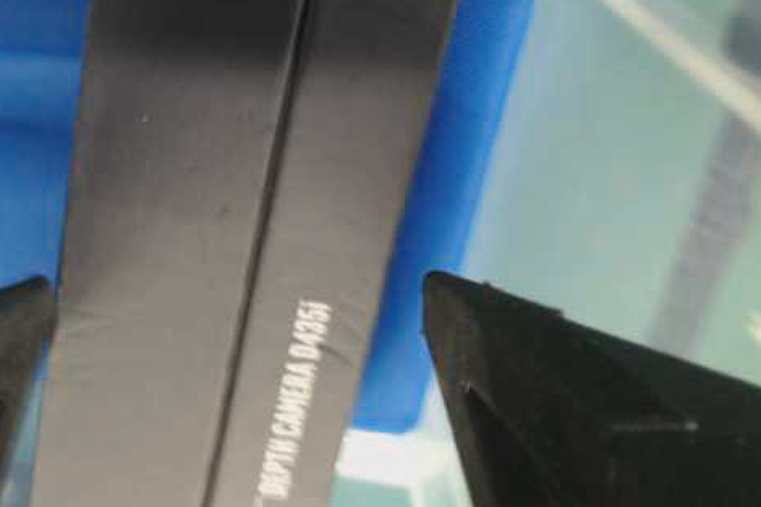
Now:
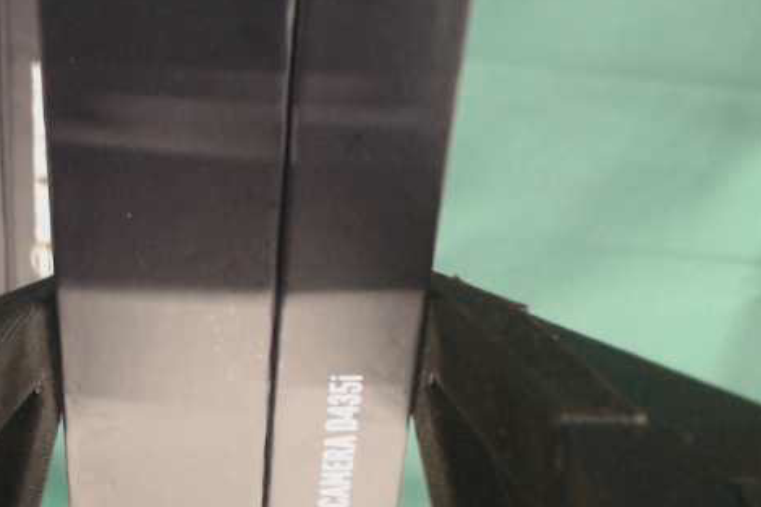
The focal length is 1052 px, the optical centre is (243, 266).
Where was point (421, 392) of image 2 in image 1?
moved
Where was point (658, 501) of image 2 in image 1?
on the gripper
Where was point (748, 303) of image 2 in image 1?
out of view
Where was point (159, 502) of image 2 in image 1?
out of view
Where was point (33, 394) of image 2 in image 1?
on the gripper
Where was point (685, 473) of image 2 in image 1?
on the gripper
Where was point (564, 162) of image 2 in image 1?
out of view
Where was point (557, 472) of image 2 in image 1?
on the gripper
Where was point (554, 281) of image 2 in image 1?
out of view
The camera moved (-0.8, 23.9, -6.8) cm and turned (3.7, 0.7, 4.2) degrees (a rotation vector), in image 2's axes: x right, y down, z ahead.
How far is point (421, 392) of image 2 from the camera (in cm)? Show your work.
In image 1: it moved, so can't triangulate
Estimated depth ≈ 15.0 cm
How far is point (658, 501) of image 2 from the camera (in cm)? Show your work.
In image 1: it moves with the camera, so can't triangulate
Estimated depth ≈ 8.2 cm
